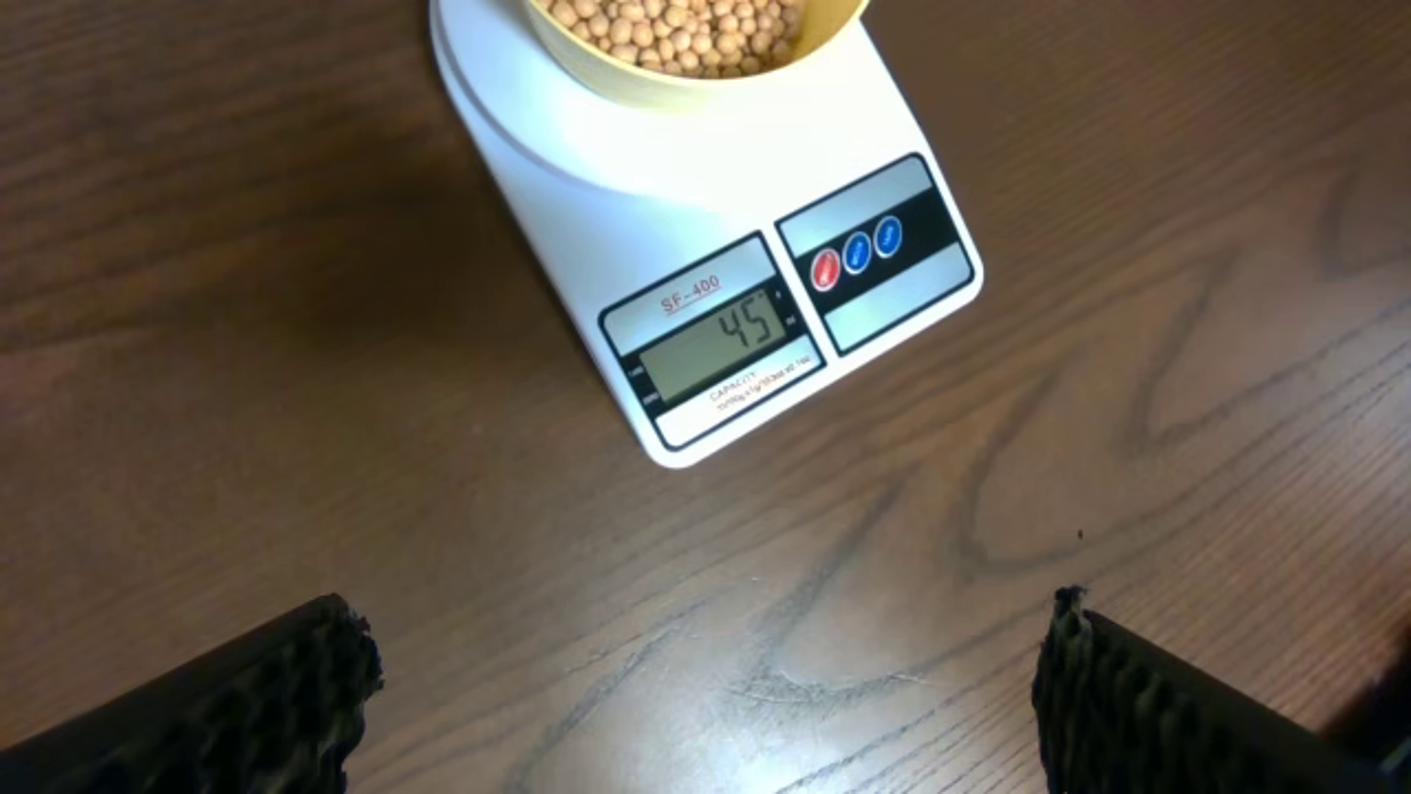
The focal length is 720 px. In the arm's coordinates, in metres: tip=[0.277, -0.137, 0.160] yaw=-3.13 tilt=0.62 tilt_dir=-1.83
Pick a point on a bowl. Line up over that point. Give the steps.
Bowl: at (633, 87)
Where the gripper would land: (617, 554)
Error right in the image ≈ -0.005 m (measured parallel to the ground, though from here the point appears right of the landing spot)
Error up in the image ≈ 0.136 m
Image right, in the arm's axes = (cos(yaw), sin(yaw)) = (cos(-3.13), sin(-3.13)) = (-1.000, -0.012)
Image up, in the arm's axes = (-sin(yaw), cos(yaw)) = (0.012, -1.000)
Move = error right × image right + error up × image up = -0.005 × (-1.000, -0.012) + 0.136 × (0.012, -1.000) = (0.007, -0.136) m
Goal = tip + move = (0.277, -0.137) + (0.007, -0.136) = (0.284, -0.273) m
Length of the move = √(0.007² + (-0.136)²) = 0.136 m
Lined up to begin with (within 0.02 m)? 0.136 ≥ 0.02, so no
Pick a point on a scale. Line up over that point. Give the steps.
Scale: at (746, 232)
Where the gripper would land: (617, 554)
Error right in the image ≈ 0.040 m
Error up in the image ≈ 0.115 m
Image right, in the arm's axes = (cos(yaw), sin(yaw)) = (cos(-3.13), sin(-3.13)) = (-1.000, -0.012)
Image up, in the arm's axes = (-sin(yaw), cos(yaw)) = (0.012, -1.000)
Move = error right × image right + error up × image up = 0.040 × (-1.000, -0.012) + 0.115 × (0.012, -1.000) = (-0.039, -0.115) m
Goal = tip + move = (0.277, -0.137) + (-0.039, -0.115) = (0.238, -0.252) m
Length of the move = √((-0.039)² + (-0.115)²) = 0.121 m
Lined up to begin with (within 0.02 m)? 0.121 ≥ 0.02, so no
